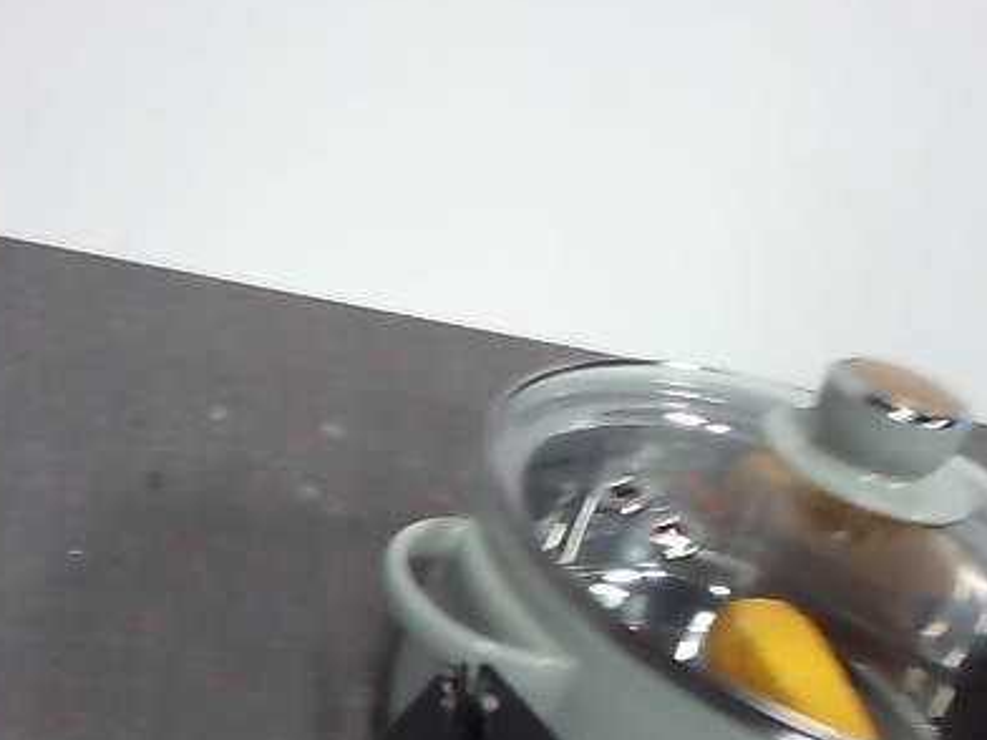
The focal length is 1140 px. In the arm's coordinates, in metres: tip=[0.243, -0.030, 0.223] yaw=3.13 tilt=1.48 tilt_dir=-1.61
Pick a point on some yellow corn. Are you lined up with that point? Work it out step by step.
Yellow corn: at (791, 668)
Where the gripper would land if it went straight down: below the image
Gap right in the image ~ 0.153 m
Gap up in the image ~ 0.231 m
Image right, in the arm's axes = (cos(yaw), sin(yaw)) = (cos(3.13), sin(3.13)) = (-1.000, 0.012)
Image up, in the arm's axes = (-sin(yaw), cos(yaw)) = (-0.012, -1.000)
Move = gap right * image right + gap up * image up = 0.153 * (-1.000, 0.012) + 0.231 * (-0.012, -1.000) = (-0.156, -0.229) m
New position = tip + move = (0.243, -0.030) + (-0.156, -0.229) = (0.087, -0.259) m
Length of the move = sqrt((-0.156)**2 + (-0.229)**2) = 0.277 m
Lined up (within 0.02 m)? 0.277 >= 0.02, so no
